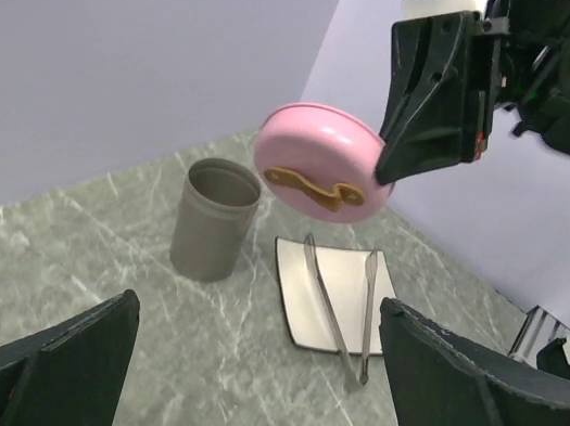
width across the grey cup:
4 in
nearer to lens (the pink lid / the grey cup):
the pink lid
the pink lid width estimate:
4 in
distance the pink lid seen at [313, 144] to the grey cup seen at [222, 193]:
15 in
the grey cup major axis length:
7 in
